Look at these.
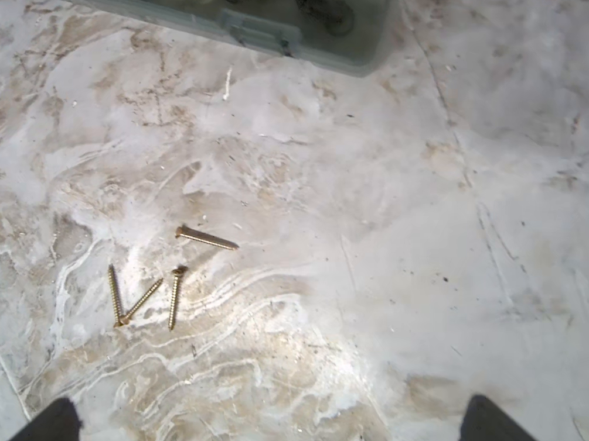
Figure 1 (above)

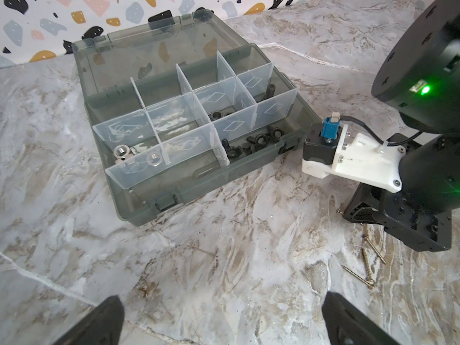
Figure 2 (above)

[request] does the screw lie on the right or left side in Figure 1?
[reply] left
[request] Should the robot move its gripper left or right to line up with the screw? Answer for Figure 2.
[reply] right
